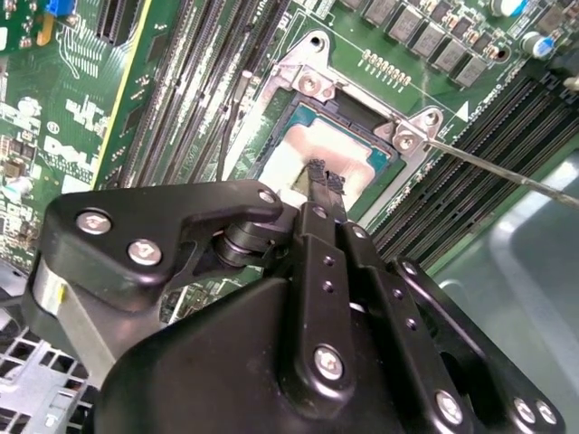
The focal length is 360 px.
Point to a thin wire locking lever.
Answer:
(507, 173)

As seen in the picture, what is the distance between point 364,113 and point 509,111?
0.192ft

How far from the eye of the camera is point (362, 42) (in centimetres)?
13.3

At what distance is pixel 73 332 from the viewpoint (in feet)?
0.222

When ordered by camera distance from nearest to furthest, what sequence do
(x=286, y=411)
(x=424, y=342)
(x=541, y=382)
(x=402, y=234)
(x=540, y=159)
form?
1. (x=286, y=411)
2. (x=424, y=342)
3. (x=541, y=382)
4. (x=540, y=159)
5. (x=402, y=234)

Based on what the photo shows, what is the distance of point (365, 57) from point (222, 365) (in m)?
0.121

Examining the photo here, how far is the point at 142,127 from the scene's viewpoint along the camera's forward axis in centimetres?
15.1

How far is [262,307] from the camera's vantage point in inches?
2.99

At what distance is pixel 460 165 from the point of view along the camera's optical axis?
15.8cm

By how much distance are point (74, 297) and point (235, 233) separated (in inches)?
1.90

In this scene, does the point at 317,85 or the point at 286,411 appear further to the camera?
the point at 317,85

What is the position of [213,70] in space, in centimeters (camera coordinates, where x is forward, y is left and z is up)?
(13.9, 2.9, 5.6)

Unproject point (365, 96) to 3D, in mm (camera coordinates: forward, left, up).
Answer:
(140, -30, 46)

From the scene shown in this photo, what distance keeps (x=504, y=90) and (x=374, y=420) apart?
13.5 cm

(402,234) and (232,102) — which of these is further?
(402,234)

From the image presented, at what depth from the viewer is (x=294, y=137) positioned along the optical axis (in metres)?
0.147

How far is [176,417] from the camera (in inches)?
1.94

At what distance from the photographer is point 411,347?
76 mm
